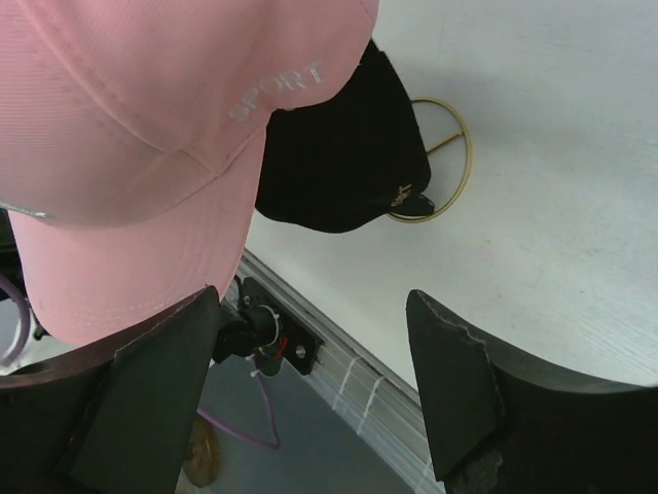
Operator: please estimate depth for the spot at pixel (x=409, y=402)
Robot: 0.497 meters
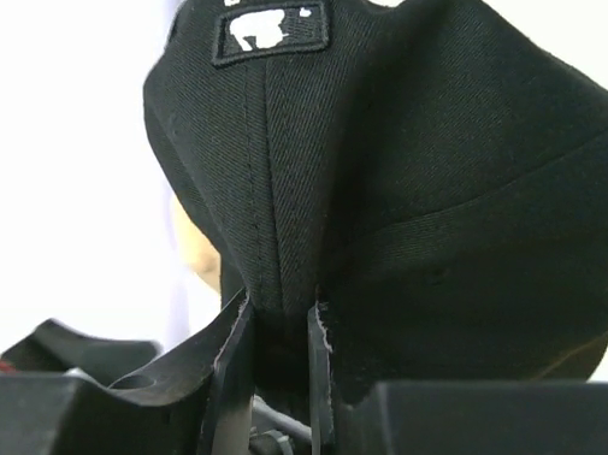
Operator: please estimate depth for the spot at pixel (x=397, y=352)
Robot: 0.141 meters
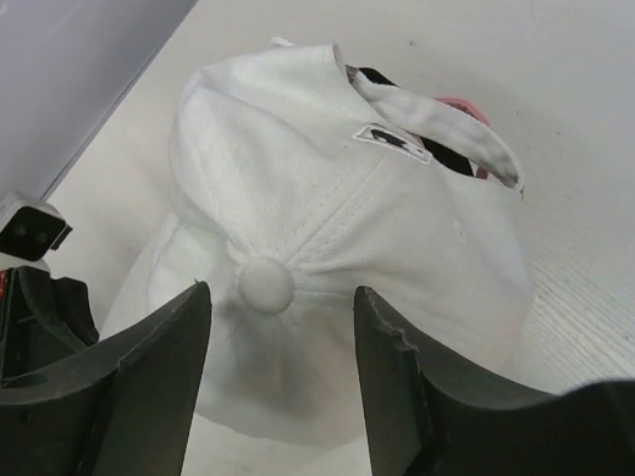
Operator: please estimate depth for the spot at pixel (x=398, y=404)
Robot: 0.080 meters
